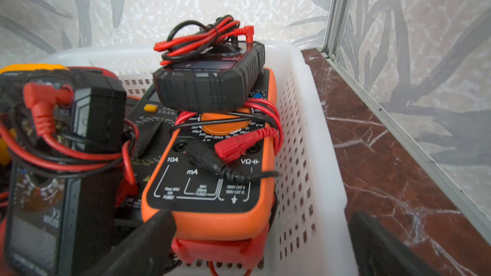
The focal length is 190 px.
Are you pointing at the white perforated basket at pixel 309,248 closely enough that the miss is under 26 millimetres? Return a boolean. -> false
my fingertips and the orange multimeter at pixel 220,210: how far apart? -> 21 millimetres away.
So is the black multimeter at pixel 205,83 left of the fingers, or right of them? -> That's left.
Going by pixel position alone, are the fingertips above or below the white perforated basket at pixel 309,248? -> In the image, the fingertips are above the white perforated basket at pixel 309,248.
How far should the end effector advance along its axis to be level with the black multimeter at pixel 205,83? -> 49 millimetres more.
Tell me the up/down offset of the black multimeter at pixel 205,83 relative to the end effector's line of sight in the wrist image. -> Should be 50 millimetres up.
